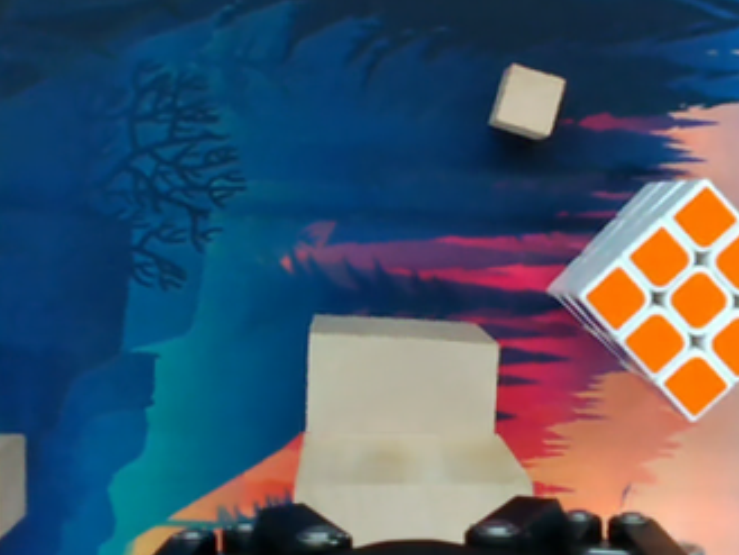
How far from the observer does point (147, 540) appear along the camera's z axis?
37.3cm

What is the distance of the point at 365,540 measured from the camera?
252mm

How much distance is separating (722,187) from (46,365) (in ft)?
0.830

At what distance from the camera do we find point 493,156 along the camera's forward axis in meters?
0.366

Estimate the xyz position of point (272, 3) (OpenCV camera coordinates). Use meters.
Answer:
(-0.034, -0.098, 0.362)

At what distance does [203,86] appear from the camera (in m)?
0.363

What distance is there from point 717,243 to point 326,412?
0.133m

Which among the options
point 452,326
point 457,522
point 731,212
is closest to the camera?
point 457,522

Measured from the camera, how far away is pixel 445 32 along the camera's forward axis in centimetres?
36.3

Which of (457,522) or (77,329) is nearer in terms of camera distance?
(457,522)

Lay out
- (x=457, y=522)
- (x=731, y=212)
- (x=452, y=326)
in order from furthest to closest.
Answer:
1. (x=452, y=326)
2. (x=731, y=212)
3. (x=457, y=522)

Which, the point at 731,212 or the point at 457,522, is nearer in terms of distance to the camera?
the point at 457,522

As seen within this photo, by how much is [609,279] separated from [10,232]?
0.686 ft

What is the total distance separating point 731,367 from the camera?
1.036ft

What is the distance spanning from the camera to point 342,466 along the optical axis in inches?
10.66

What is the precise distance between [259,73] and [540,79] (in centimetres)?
10.0

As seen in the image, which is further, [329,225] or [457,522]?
[329,225]

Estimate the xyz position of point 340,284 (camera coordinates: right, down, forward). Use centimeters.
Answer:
(-1.1, 0.2, 36.8)

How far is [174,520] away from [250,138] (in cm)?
14.0

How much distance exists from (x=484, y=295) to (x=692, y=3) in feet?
0.429

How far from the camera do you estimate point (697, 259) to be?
1.029 feet

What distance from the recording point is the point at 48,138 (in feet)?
1.193

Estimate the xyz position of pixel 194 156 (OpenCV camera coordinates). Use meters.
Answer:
(-0.062, -0.043, 0.365)
